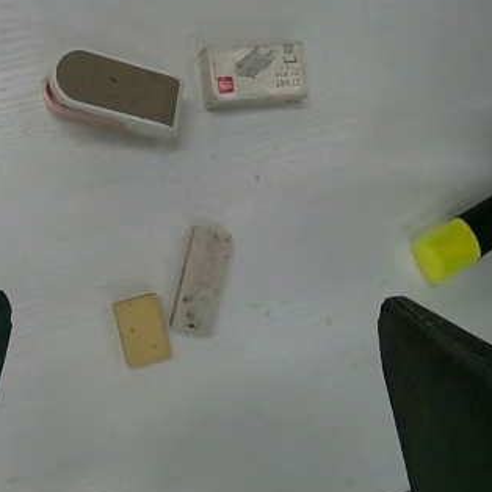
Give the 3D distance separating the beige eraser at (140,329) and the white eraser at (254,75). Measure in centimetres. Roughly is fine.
14 cm.
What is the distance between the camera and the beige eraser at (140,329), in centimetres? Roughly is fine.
30 cm.
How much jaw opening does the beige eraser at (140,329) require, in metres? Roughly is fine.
0.02 m.
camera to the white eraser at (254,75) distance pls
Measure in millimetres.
316 mm.
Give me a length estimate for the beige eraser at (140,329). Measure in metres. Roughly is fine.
0.03 m.
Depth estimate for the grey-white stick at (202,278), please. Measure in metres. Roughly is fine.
0.31 m.
